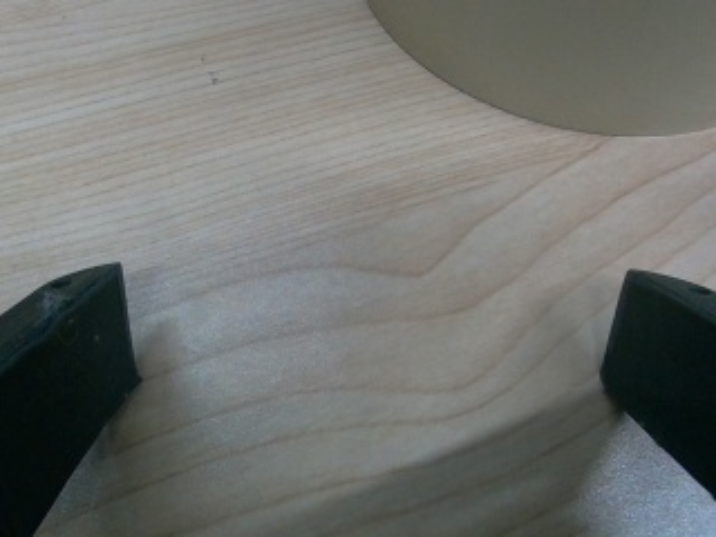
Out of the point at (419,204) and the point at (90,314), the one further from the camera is the point at (419,204).
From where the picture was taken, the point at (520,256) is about 107 millimetres away.
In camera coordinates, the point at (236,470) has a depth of 84 millimetres.
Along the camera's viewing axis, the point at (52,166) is 105 millimetres out.
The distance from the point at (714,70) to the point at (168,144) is 117 millimetres.
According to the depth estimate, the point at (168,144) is 110 millimetres from the camera.
